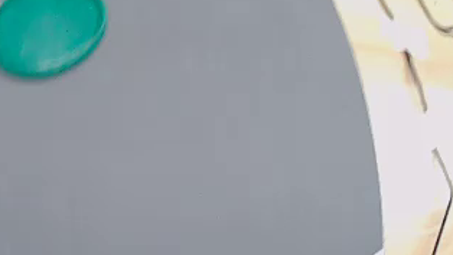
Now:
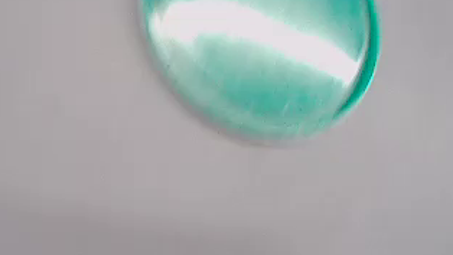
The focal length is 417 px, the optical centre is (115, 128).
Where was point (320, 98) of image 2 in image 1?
[66, 55]
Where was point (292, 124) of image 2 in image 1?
[49, 68]
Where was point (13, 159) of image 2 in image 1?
out of view
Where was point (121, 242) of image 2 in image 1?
out of view
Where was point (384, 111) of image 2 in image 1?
[116, 53]
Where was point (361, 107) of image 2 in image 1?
[97, 55]
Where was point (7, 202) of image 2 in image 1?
out of view
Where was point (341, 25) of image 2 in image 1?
[82, 20]
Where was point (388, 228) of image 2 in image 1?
[136, 115]
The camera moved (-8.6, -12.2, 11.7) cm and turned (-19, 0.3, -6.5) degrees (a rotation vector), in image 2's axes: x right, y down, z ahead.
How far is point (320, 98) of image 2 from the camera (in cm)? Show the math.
Match in image 1: (66, 55)
Lens distortion: too large to triangulate
Depth ≈ 11.1 cm
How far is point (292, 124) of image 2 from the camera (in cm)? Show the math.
Match in image 1: (49, 68)
Lens distortion: too large to triangulate
Depth ≈ 11.2 cm
